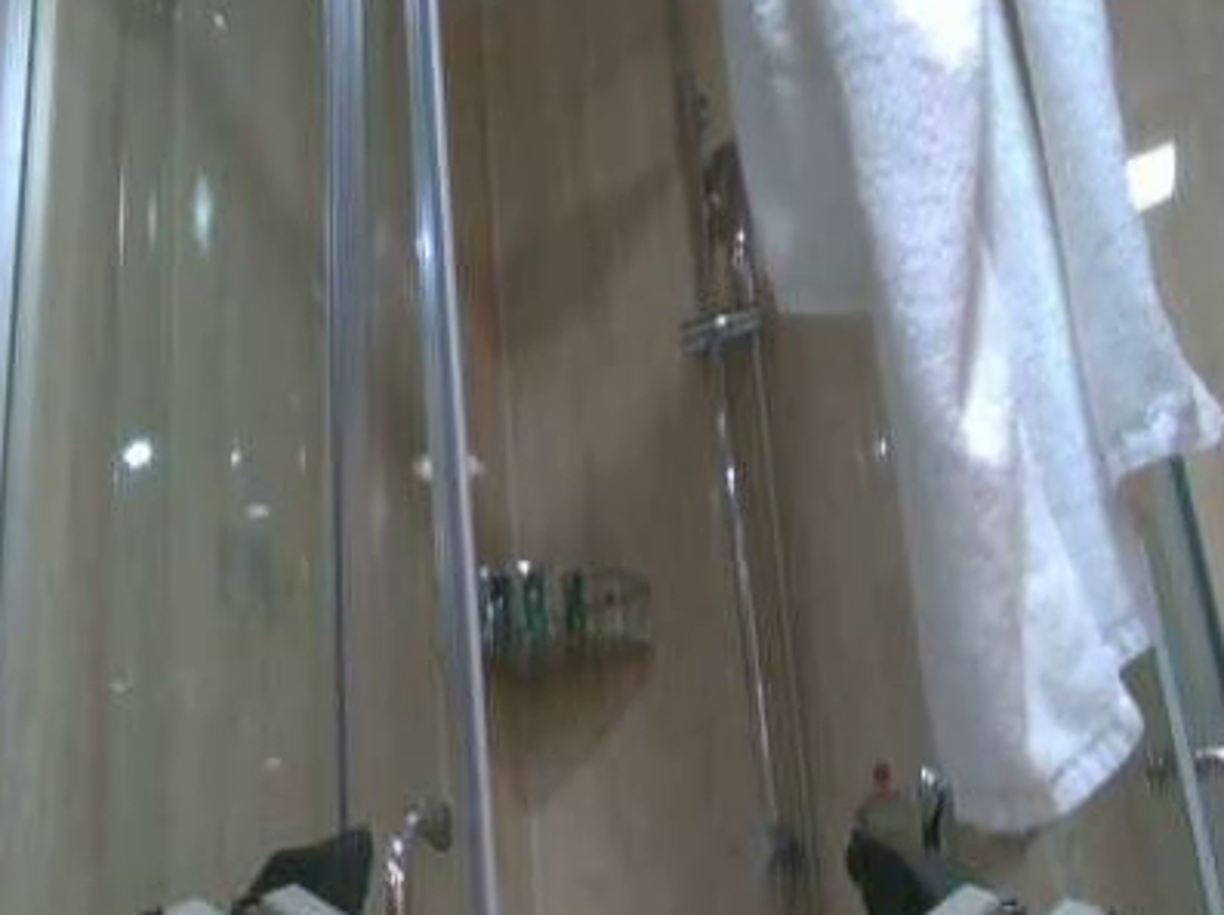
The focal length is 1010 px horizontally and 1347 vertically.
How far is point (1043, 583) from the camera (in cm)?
53.1
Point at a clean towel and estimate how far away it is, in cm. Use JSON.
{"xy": [926, 103], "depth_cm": 54.1}
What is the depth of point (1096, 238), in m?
0.54
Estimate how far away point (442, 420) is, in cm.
63.0
